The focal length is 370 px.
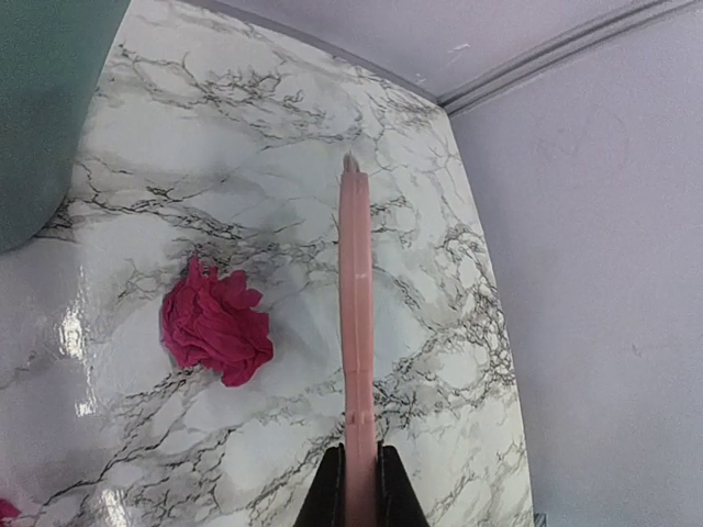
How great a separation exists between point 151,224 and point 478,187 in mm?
498

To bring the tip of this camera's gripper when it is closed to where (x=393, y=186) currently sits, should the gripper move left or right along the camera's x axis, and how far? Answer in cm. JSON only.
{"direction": "right", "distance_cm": 3.6}

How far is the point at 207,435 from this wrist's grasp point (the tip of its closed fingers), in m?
0.138

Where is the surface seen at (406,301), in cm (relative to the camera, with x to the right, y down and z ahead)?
(4.5, 2.9, 34.6)

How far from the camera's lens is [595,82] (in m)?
0.418

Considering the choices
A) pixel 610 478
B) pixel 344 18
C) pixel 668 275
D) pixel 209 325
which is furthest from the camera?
pixel 610 478

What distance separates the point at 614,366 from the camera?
16.76 inches

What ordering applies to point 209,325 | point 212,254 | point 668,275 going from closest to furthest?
point 209,325 → point 212,254 → point 668,275

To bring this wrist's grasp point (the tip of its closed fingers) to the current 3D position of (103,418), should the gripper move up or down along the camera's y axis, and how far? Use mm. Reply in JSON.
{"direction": "down", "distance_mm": 24}

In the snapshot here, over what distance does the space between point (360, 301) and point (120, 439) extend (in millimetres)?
158

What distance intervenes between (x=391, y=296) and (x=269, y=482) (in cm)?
18.9

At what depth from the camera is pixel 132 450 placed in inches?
6.15

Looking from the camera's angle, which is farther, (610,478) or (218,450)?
(610,478)

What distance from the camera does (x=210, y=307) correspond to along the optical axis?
0.577 ft

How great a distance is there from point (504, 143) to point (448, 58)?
6.41 inches

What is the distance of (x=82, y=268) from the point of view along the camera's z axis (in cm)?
16.3

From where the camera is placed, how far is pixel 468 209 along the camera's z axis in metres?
0.494

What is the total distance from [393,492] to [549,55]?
0.596 metres

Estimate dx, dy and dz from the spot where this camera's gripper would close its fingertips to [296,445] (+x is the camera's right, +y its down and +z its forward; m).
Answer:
(-0.043, 0.064, 0.135)

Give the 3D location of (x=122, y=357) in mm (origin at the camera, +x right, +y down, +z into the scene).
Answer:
(-127, 47, 168)

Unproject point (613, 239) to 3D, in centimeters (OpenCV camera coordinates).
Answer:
(35.1, -4.2, 42.6)

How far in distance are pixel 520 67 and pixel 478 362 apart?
1.440ft

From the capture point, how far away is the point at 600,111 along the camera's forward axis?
0.421 meters

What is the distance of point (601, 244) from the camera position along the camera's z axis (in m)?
0.439

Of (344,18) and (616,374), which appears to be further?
(616,374)

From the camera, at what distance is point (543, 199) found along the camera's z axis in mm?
496

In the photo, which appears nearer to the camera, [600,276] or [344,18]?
[344,18]
